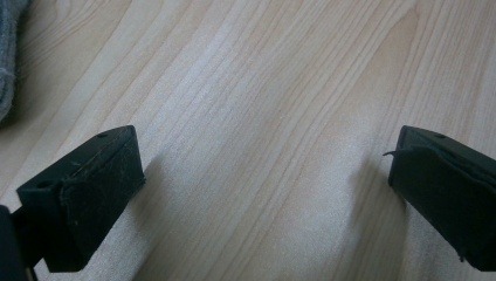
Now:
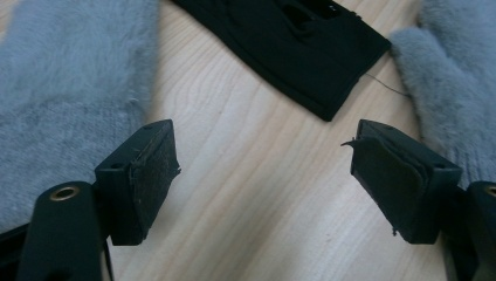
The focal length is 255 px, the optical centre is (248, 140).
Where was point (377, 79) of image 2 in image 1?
out of view
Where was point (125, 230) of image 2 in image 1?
on the gripper
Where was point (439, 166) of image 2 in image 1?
on the gripper
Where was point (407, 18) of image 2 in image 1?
out of view
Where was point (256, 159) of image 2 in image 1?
[179, 43]
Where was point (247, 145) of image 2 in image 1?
[166, 31]
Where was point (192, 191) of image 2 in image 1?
[96, 90]
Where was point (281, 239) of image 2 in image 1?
[218, 126]
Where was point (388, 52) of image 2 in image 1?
out of view
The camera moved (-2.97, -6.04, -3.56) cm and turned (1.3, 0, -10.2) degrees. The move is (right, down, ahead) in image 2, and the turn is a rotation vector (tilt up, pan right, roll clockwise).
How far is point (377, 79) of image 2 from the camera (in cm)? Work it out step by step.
Same point in image 1: out of view, so can't triangulate
Depth ≈ 19.1 cm
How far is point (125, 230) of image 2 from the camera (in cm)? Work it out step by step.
Same point in image 1: it moves with the camera, so can't triangulate
Depth ≈ 7.3 cm
